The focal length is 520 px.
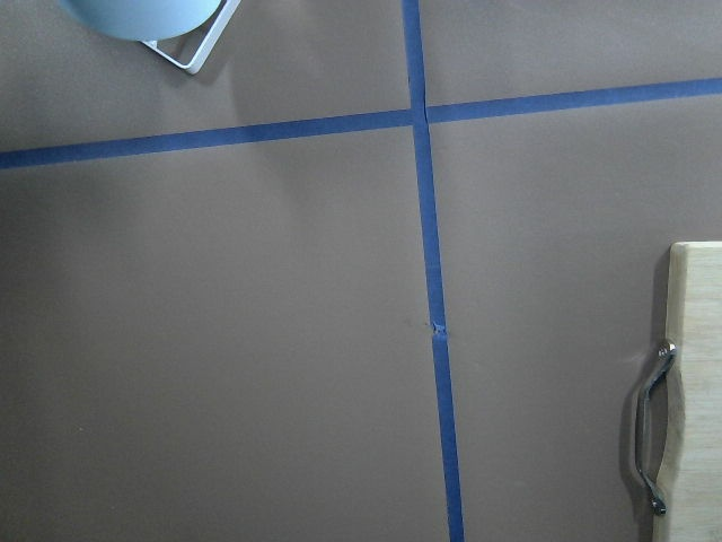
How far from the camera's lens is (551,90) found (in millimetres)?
320

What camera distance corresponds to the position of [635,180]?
328 millimetres

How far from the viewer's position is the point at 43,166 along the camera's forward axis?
12.62 inches

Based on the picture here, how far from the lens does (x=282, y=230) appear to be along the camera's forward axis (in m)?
0.328

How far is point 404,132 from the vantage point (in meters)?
0.322

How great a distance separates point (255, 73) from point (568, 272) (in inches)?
9.05

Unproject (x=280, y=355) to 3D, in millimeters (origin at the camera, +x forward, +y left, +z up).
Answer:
(338, 52, -52)

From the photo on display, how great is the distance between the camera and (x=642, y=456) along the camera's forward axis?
1.148 feet

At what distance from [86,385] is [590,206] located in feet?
1.120

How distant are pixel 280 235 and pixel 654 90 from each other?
0.812 ft

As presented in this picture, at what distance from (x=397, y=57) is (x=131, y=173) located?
0.581 ft

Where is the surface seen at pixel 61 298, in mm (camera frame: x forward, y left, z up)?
(331, 189, -16)

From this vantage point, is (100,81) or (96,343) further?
(96,343)

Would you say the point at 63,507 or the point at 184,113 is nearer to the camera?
the point at 184,113

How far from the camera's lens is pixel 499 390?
34.4 centimetres

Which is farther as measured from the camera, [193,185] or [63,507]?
[63,507]

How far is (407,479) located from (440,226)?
6.66 inches

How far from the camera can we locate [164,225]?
327 millimetres

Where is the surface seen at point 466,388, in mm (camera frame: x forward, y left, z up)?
(343, -69, -75)

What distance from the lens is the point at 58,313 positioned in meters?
0.332

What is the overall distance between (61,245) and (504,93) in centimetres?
29.0
